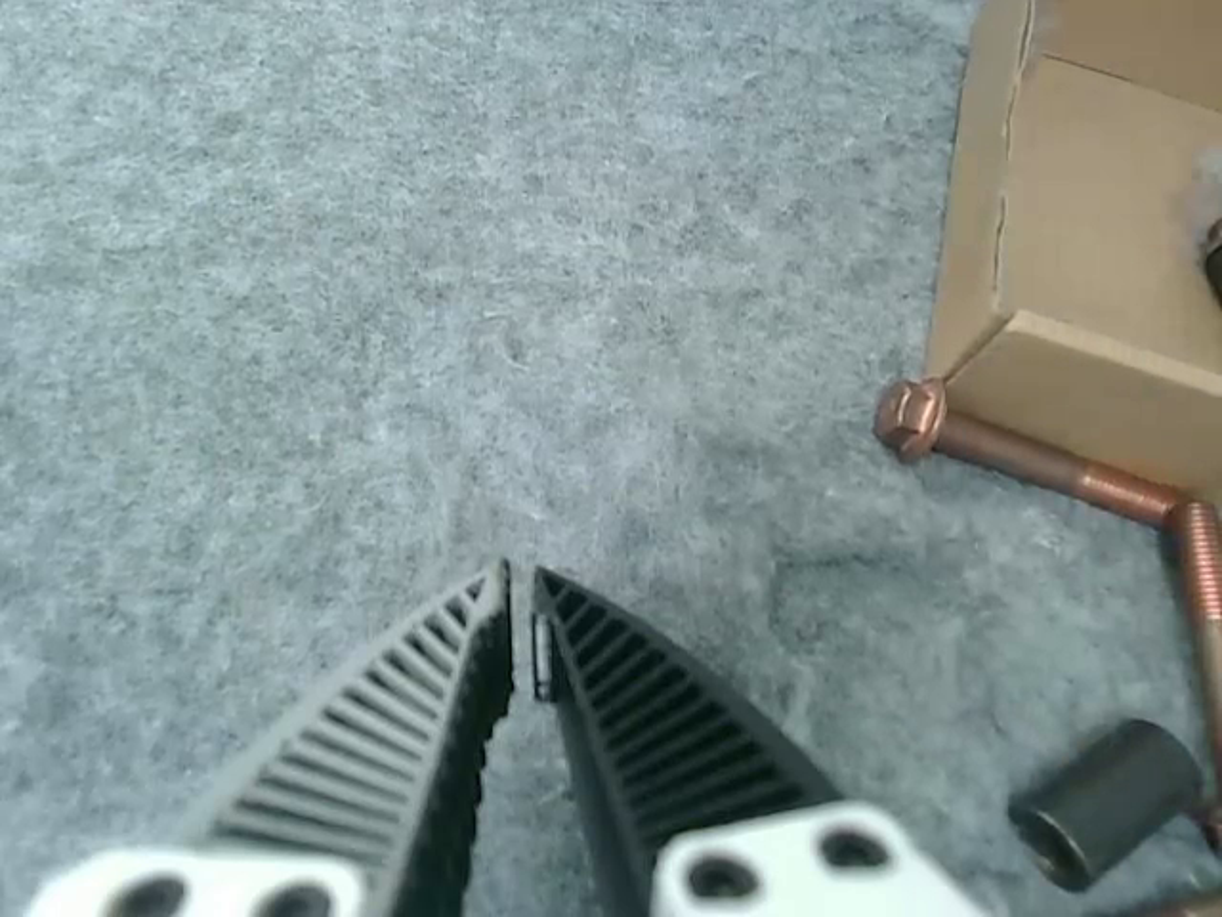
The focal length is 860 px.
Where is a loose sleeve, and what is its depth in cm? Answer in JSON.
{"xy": [1106, 820], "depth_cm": 15.9}
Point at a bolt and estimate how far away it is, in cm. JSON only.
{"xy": [1032, 459], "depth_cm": 20.1}
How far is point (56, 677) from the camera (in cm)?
15.8
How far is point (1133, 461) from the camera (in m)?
0.198
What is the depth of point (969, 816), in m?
0.169
